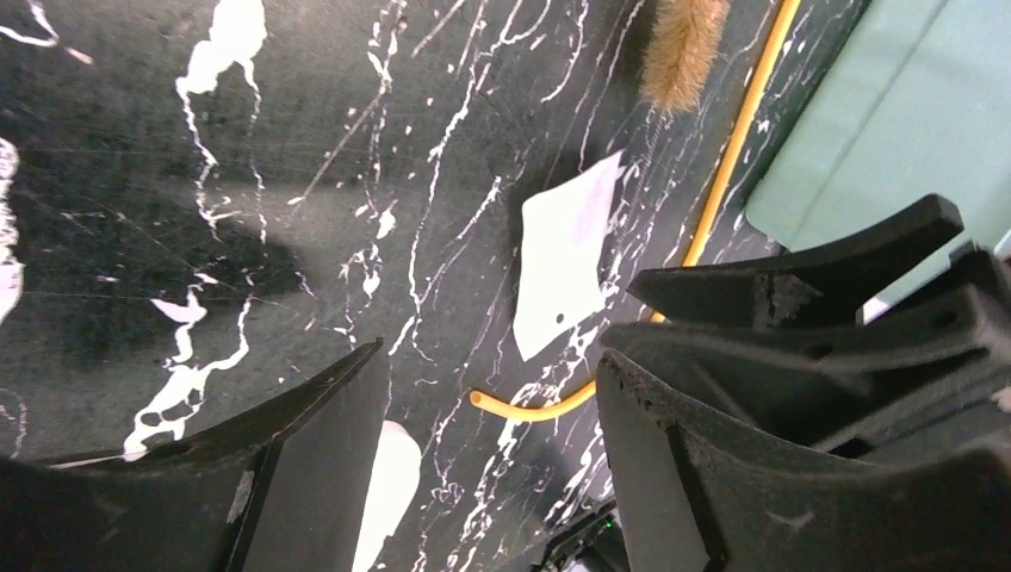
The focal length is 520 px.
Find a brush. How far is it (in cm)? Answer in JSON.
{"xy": [678, 56], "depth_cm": 20.3}
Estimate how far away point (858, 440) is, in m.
0.158
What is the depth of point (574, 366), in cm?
32.4
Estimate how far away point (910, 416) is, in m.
0.146
